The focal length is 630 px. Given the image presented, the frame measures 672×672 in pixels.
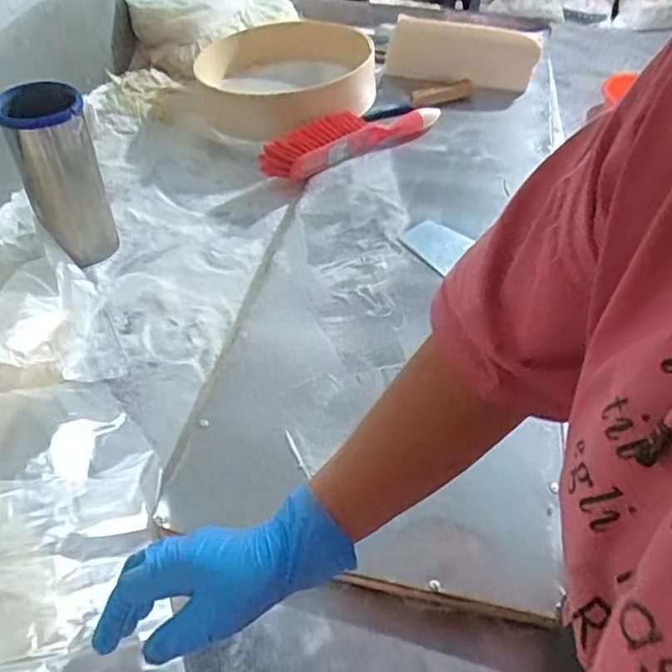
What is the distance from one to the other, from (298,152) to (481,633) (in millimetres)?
704

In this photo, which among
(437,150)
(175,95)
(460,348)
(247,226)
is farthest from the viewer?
(175,95)

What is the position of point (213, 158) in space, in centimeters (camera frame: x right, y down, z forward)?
(-19.3, -28.0, 99.0)

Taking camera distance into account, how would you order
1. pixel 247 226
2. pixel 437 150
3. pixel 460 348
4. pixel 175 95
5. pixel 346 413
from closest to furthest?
pixel 460 348 → pixel 346 413 → pixel 247 226 → pixel 437 150 → pixel 175 95

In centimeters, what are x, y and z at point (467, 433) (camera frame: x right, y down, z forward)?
(8.7, 6.5, 41.7)

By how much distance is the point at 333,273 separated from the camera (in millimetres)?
796

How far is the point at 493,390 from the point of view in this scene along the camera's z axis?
40.2 cm

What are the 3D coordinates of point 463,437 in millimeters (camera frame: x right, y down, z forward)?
(85, 68, 417)

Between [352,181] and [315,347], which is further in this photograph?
[352,181]

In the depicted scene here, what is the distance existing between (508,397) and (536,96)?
92.0 cm

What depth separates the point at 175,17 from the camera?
1163 mm

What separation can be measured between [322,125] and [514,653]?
2.515 feet

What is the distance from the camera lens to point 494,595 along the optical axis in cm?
51.9

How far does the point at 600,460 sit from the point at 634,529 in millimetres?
29

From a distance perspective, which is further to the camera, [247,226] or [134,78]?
[134,78]

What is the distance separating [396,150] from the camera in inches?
39.58

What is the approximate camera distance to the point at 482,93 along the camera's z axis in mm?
1151

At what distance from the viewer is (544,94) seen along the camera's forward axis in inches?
45.64

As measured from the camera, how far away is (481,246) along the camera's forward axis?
0.404 meters

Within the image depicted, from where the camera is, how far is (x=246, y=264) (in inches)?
32.59

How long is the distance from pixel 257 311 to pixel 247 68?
2.131 ft

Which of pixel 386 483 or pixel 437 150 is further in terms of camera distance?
pixel 437 150

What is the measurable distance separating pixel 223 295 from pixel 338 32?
2.567 feet
